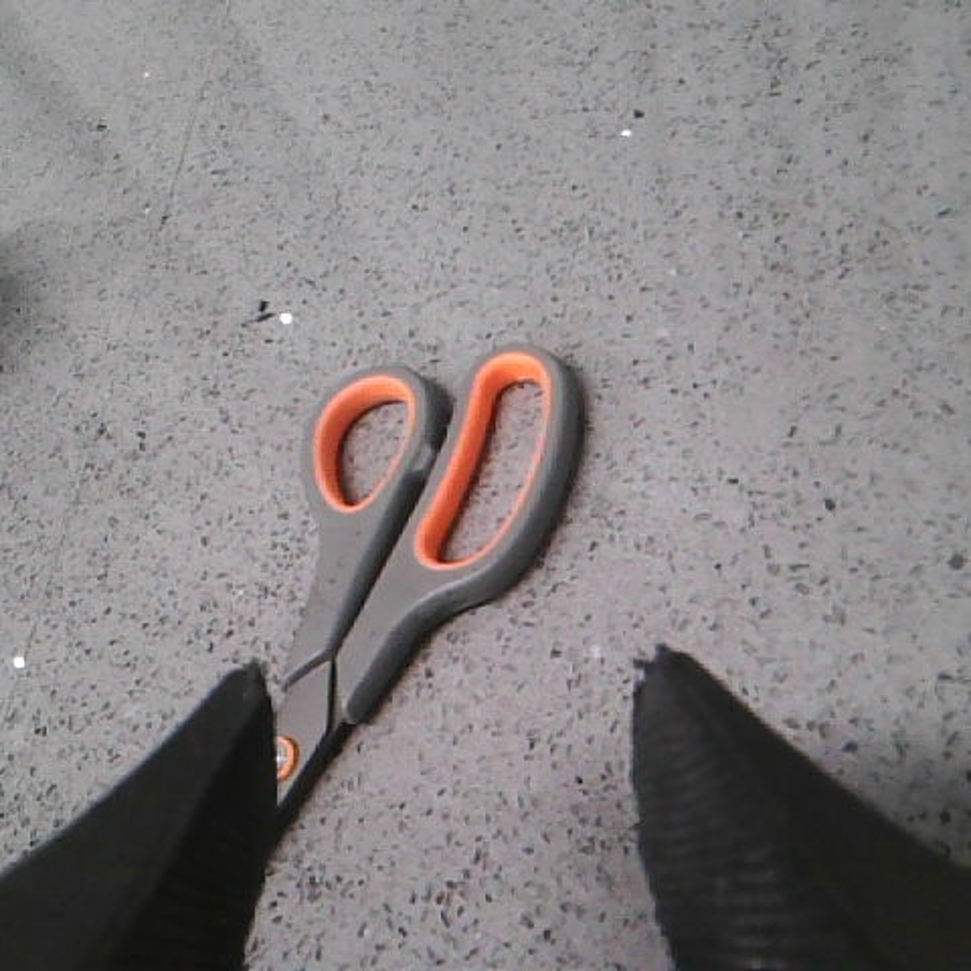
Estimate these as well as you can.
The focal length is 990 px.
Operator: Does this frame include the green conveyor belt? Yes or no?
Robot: no
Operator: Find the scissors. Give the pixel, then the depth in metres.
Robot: (413, 526), 0.24 m
